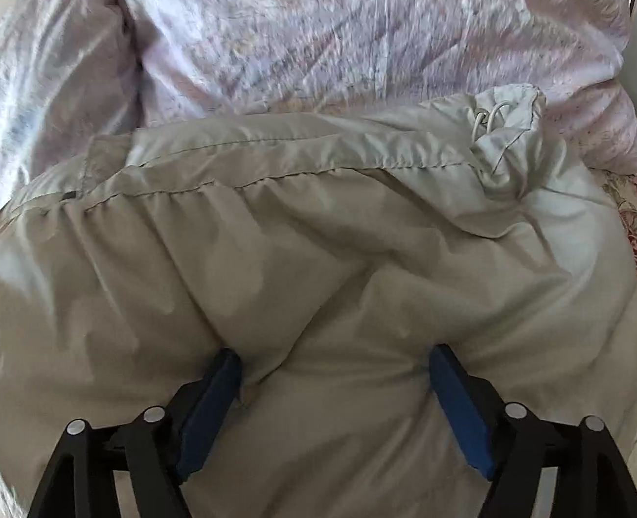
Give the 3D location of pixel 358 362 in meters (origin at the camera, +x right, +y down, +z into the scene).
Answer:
(0.014, 0.037, 0.104)

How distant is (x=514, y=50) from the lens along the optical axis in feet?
0.485

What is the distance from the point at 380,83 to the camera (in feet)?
0.609

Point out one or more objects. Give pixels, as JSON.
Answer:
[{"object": "stitched hem", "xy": [287, 150]}, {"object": "puffy beige padded jacket", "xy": [287, 258]}]

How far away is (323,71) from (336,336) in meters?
0.177

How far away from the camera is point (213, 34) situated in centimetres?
15.8

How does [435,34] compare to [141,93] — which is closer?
[435,34]

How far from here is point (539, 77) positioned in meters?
0.158

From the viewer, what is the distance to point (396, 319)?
105 millimetres

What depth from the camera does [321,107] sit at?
0.202m

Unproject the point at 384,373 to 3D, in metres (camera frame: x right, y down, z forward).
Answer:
(0.024, 0.042, 0.103)

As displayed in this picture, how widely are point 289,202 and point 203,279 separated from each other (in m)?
0.041

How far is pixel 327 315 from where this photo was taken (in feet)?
0.351

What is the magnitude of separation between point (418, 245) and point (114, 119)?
0.888ft

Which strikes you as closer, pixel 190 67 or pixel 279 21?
pixel 279 21

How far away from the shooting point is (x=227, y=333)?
99mm

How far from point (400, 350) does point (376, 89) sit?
7.01 inches

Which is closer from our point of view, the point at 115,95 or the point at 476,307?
the point at 476,307
